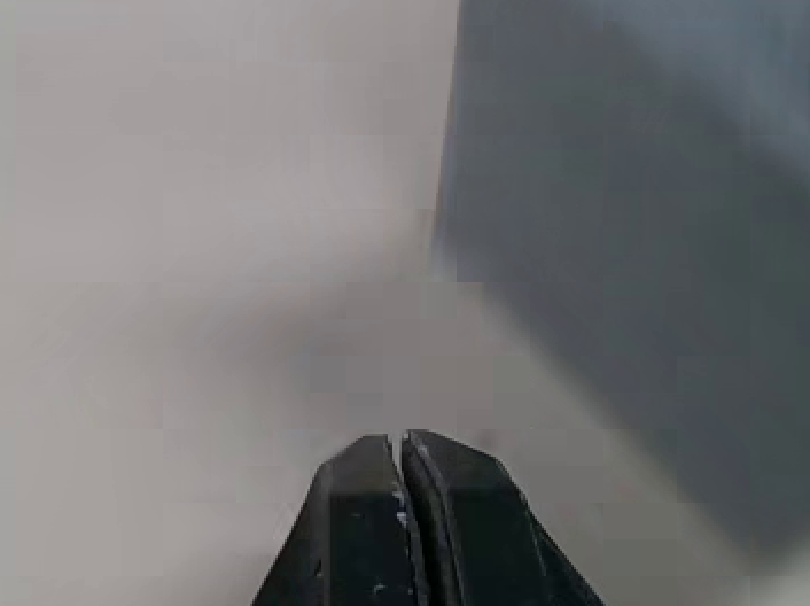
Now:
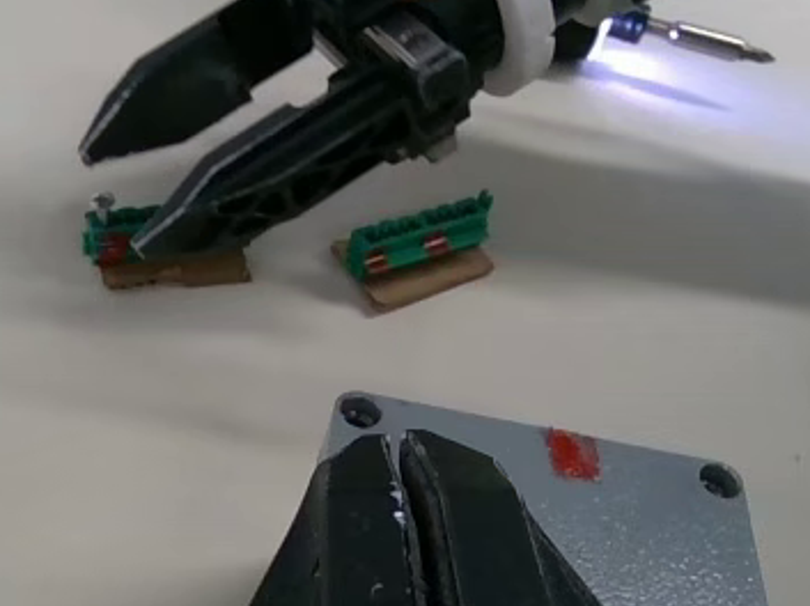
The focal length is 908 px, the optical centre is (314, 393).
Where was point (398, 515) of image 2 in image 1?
on the gripper
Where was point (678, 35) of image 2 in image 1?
out of view
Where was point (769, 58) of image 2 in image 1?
out of view
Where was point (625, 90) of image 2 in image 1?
out of view
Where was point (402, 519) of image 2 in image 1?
on the gripper
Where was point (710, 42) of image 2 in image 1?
out of view
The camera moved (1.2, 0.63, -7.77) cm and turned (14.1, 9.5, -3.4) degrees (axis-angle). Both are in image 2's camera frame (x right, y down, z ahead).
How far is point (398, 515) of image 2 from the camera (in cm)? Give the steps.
Same point in image 1: it moves with the camera, so can't triangulate
Depth by eye ≈ 7.5 cm
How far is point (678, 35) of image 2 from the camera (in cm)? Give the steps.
Same point in image 1: out of view, so can't triangulate
Depth by eye ≈ 36.0 cm
